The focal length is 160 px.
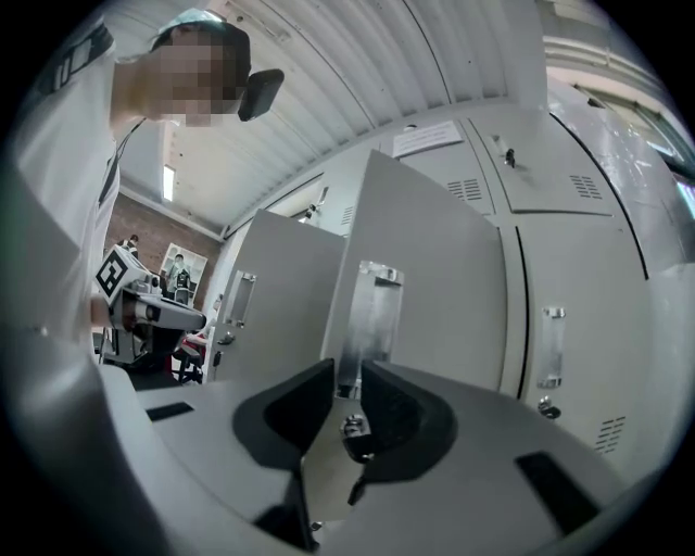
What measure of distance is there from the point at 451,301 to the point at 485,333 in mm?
85

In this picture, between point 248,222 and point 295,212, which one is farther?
point 248,222

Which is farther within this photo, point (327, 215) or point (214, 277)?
point (214, 277)

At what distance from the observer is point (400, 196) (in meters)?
0.15

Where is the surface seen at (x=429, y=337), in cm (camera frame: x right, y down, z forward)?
(7.5, 5.5, 14.0)

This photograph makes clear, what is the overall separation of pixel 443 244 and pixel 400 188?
0.244 feet

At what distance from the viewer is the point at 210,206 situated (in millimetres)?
2819

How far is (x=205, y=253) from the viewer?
3.49 meters

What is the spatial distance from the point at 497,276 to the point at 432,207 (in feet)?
0.51

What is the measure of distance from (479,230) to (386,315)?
7.65 inches

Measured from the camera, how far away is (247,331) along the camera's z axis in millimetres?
273

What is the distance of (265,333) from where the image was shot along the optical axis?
0.29 metres

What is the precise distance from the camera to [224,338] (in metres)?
0.25

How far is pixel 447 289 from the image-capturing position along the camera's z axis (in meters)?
0.15

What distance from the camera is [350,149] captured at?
138.5 cm

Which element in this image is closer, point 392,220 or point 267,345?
point 392,220

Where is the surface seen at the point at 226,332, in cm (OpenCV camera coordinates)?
(-23.0, 10.2, 25.7)

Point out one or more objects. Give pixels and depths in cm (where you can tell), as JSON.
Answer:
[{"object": "open locker door", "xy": [434, 273], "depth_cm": 15.1}, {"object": "small lock knob", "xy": [350, 427]}]
